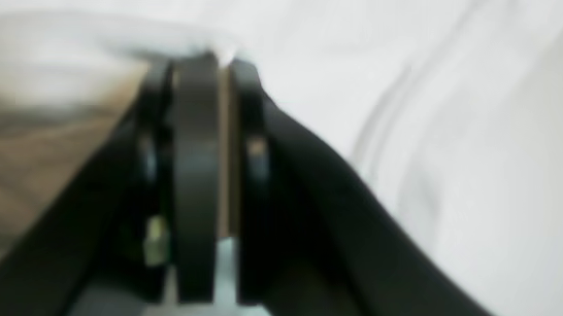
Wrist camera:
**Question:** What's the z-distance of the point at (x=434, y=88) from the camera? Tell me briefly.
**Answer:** The camera is 21.5 centimetres from the point at (x=434, y=88).

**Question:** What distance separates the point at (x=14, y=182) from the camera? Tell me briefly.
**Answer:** About 20.0 centimetres.

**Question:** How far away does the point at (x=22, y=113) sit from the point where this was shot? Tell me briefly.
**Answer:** Around 19.7 centimetres.

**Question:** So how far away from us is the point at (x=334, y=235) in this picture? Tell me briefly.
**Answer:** Somewhere near 7.6 centimetres.

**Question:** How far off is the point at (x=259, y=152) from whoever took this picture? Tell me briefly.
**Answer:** The camera is 9.6 centimetres from the point at (x=259, y=152).

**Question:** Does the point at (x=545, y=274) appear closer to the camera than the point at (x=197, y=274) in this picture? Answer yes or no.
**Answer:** no

